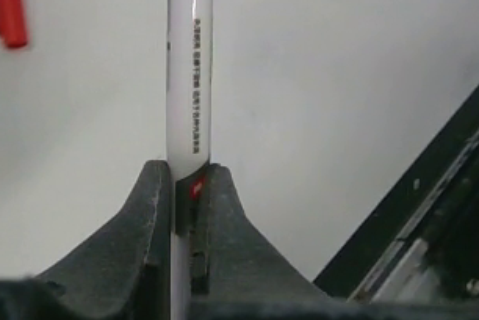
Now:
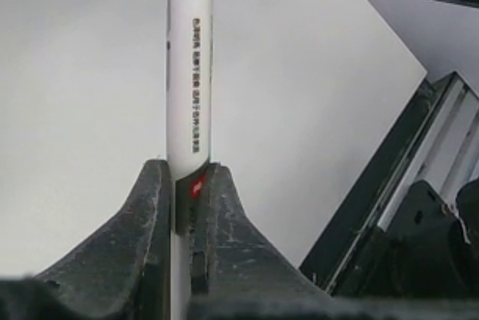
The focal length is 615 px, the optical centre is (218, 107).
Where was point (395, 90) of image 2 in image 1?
out of view
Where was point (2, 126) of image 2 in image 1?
out of view
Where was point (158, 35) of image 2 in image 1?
out of view
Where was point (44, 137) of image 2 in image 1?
out of view
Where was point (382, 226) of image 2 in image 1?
out of view
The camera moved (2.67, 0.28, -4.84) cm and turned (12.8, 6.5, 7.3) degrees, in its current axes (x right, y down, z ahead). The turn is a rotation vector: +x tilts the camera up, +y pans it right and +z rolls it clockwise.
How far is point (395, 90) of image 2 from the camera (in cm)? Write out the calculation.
Match in image 1: out of view, so can't triangulate
Depth ≈ 61.4 cm
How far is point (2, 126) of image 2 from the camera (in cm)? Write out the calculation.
Match in image 1: out of view, so can't triangulate
Depth ≈ 35.4 cm
